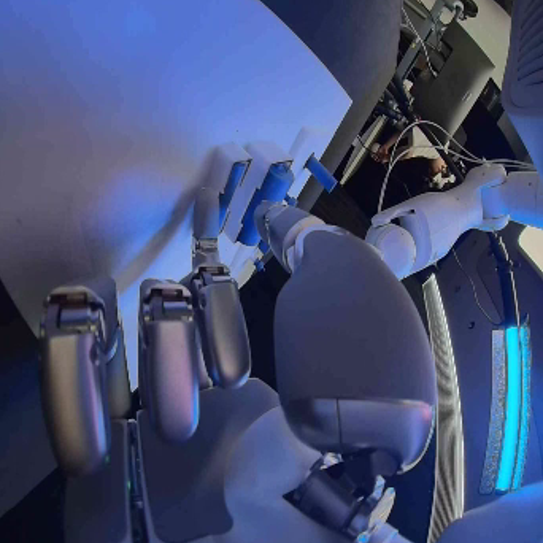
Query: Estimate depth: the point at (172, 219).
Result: Roughly 11.4 cm.
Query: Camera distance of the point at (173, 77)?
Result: 5.9 cm or so.
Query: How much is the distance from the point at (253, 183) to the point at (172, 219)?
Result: About 5.7 cm apart.
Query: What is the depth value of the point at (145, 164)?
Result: That's 7.4 cm.
